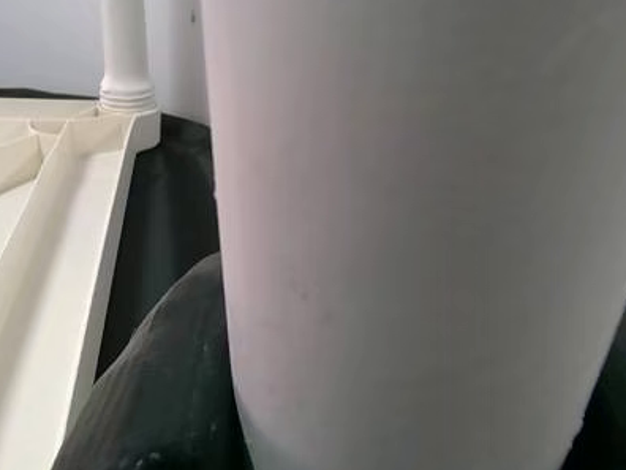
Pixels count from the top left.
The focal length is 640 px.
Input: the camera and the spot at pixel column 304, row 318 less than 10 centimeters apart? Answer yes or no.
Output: yes
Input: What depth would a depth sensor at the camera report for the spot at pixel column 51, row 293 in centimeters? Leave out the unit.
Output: 35.7
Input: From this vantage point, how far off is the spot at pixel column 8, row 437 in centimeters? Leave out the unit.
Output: 27.0
